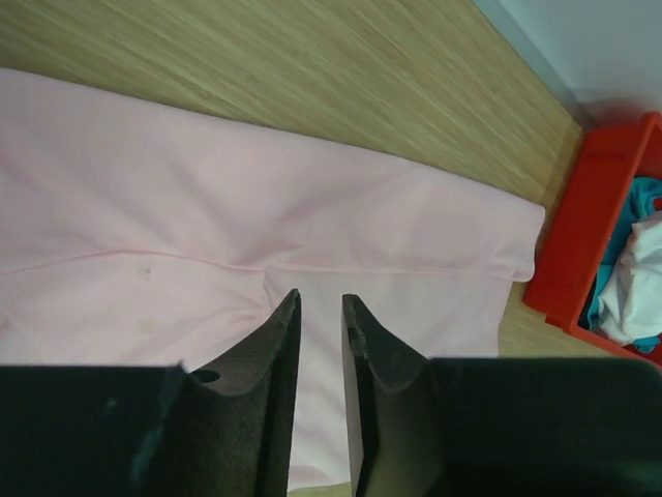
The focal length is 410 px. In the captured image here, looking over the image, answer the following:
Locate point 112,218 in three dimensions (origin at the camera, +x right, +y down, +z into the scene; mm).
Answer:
(-147, -21, 269)

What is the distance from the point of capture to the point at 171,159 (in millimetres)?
282

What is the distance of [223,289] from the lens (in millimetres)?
322

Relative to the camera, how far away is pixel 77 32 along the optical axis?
0.241 m

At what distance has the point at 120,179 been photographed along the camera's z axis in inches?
10.50

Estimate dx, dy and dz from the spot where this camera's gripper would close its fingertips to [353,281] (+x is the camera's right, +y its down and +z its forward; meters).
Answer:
(0.024, 0.011, 0.240)

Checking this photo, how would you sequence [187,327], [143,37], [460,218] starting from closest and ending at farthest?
[143,37] → [187,327] → [460,218]

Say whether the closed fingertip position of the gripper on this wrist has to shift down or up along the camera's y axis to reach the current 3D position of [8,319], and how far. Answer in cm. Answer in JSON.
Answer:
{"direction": "down", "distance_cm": 2.4}

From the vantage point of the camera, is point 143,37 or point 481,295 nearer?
point 143,37

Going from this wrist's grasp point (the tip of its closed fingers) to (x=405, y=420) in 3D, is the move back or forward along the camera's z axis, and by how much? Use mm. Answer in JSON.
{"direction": "back", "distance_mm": 101}

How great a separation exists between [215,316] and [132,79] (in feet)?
0.586

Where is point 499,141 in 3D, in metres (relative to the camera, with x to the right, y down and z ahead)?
(0.191, -0.125, 0.463)

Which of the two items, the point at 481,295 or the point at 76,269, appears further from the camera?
the point at 481,295

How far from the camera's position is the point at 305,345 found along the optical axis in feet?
1.230

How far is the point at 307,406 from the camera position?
391 millimetres

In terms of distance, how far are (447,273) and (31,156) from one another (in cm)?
38.8

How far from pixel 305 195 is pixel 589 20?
0.354 metres

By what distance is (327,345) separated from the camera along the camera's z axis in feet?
1.273

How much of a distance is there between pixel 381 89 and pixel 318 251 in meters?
0.156

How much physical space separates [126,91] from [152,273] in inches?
4.86

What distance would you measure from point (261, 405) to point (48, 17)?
277mm

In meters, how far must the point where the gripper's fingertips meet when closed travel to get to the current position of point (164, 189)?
0.186

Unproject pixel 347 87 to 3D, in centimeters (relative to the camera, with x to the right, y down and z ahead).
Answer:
(1.3, -13.9, 34.5)

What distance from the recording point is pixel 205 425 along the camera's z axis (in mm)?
47

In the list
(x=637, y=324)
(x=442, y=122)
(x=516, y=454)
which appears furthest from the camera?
(x=637, y=324)

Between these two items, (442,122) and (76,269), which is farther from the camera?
(442,122)

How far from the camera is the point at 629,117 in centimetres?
53.6
